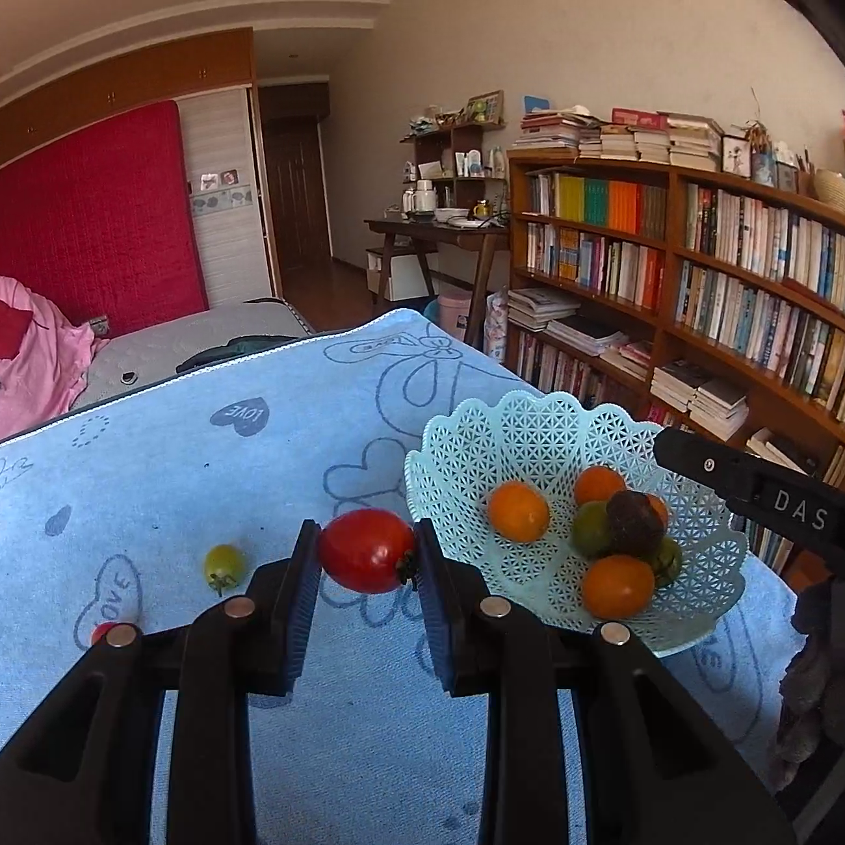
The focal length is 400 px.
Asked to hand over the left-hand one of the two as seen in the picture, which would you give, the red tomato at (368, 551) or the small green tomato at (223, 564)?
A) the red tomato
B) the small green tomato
B) the small green tomato
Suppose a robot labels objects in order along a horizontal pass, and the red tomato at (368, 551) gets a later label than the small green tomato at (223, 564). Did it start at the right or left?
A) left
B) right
A) left
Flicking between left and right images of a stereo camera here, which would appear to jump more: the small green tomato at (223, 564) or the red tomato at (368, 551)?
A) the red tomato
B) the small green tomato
A) the red tomato
